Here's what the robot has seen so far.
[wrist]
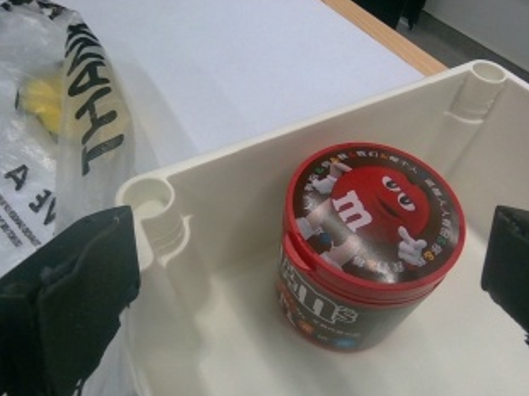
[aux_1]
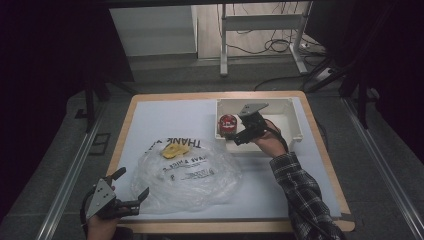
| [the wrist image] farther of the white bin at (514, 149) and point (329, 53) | point (329, 53) |
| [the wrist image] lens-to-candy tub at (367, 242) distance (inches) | 4.7 |
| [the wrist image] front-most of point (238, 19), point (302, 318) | point (302, 318) |
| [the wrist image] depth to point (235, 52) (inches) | 12.7 |
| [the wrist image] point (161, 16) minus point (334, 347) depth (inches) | 7.4 |
